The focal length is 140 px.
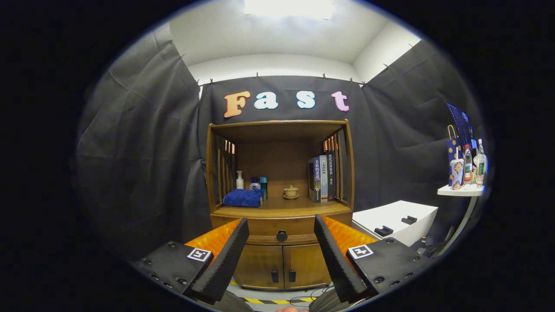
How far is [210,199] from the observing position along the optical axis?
1.796 feet

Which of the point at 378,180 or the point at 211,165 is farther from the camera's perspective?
the point at 378,180

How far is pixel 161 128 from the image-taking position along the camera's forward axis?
859mm

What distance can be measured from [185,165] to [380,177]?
2329 mm

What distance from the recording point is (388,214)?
2.007 feet

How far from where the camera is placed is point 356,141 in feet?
5.31

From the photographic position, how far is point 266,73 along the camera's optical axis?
5.778 ft

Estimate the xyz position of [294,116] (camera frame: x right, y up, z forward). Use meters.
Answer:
(0.163, 0.629, 1.636)

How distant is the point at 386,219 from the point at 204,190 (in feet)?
5.31

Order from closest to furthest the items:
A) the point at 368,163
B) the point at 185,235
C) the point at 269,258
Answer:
the point at 269,258 < the point at 185,235 < the point at 368,163

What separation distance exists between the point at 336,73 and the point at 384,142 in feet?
4.99

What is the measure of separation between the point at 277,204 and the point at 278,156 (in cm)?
37.4

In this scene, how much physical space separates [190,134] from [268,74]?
1.49 m

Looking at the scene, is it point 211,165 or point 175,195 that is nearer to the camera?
point 211,165

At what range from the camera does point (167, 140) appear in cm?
94.6

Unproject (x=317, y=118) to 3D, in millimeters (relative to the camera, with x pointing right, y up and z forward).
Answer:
(455, 617, 1641)

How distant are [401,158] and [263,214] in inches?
67.92

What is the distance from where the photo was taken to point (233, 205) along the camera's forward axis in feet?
2.17

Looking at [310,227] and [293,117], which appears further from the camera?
[293,117]

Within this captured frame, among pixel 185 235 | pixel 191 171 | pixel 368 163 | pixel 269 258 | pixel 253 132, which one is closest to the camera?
pixel 269 258

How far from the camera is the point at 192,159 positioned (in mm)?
1308

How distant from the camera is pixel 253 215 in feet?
1.80

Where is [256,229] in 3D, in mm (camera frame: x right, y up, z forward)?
(-98, -318, 520)
